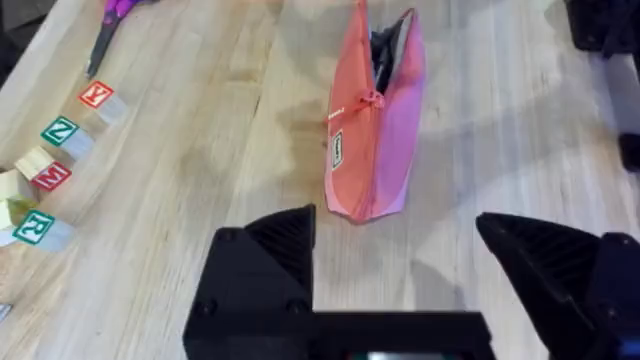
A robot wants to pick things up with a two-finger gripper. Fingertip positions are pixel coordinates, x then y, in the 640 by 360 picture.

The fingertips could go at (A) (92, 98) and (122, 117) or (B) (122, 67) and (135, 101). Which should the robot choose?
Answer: A

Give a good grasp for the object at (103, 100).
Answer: [[108, 82], [110, 132]]

